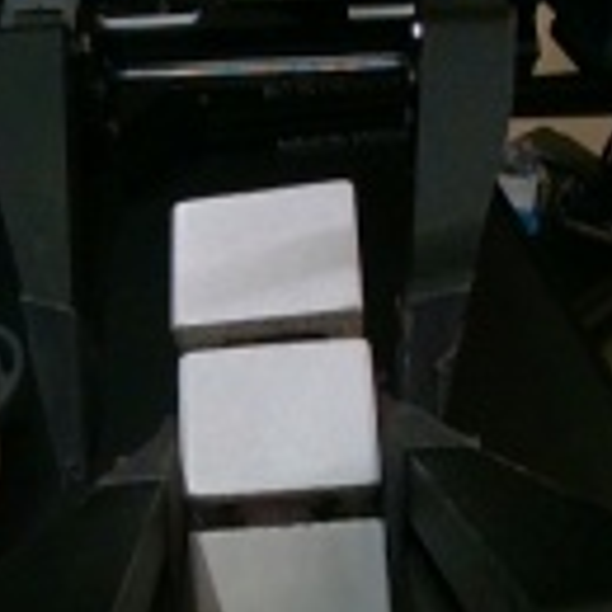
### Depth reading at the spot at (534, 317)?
19.6in

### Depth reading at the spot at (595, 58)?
27.0in

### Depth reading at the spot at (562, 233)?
32.2in

